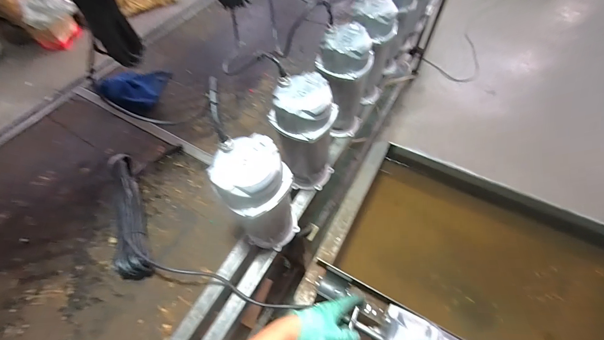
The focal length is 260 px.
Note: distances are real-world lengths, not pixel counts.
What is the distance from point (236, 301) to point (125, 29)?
598mm

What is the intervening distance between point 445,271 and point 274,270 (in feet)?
2.655

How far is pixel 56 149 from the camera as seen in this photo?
2.810ft

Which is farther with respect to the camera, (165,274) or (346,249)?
(346,249)

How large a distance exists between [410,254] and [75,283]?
91.1cm

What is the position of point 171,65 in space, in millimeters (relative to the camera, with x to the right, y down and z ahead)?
(-559, -444, 1109)

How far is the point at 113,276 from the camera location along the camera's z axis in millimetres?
647

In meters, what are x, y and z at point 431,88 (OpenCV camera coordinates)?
(1.086, -0.686, 2.178)

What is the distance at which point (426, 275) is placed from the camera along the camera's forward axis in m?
0.771

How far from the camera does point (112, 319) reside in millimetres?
588

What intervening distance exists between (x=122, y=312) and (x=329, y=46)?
30.36 inches

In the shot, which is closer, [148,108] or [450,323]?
[450,323]

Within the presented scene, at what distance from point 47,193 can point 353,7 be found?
103.6 cm

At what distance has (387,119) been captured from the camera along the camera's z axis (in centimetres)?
181.9

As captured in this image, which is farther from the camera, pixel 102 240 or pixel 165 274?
pixel 102 240

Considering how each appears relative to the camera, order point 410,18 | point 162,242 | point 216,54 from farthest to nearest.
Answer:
point 216,54, point 410,18, point 162,242

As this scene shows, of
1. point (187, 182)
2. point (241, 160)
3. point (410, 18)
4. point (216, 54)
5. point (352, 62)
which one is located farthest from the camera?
point (216, 54)

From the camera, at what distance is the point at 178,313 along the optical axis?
23.23 inches

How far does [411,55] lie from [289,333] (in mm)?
2375

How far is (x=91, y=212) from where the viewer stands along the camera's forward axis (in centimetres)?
73.8

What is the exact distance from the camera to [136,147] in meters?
0.872

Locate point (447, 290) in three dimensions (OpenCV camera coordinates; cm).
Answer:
(42.2, 34.8, 75.1)

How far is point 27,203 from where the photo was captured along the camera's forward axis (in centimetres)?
75.3
